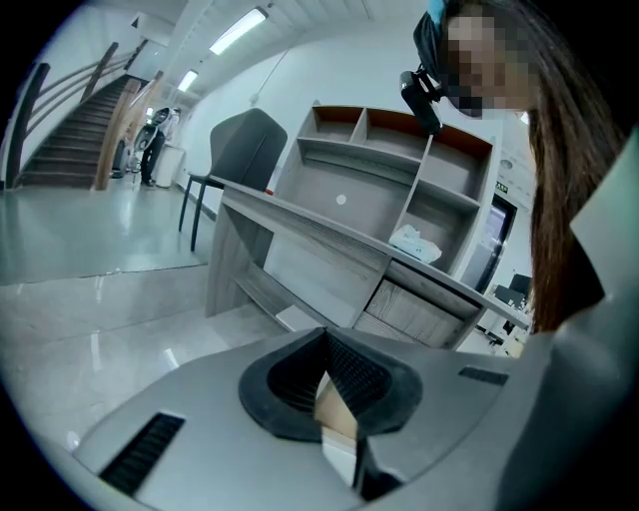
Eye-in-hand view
(1) Work out how far the grey chair at 241,151 is from the camera's viewpoint. (Unit: centimetres)
Solution: 59.7
(2) Along the viewing direction, how far away is pixel 392,189 in centimetres?
Solution: 60.2
(3) Is pixel 404,296 nearer to the camera than pixel 264,151, or the other way round?
Solution: pixel 404,296
(4) Need depth of pixel 243,137 from the camera. (Unit: centimetres)
Solution: 55.7
(5) How far back from the lens is pixel 212,327 in centimetres?
Solution: 64.3
(6) Work out how far pixel 237,335 is from the camera's viewpoint. (Unit: centimetres)
Solution: 67.7
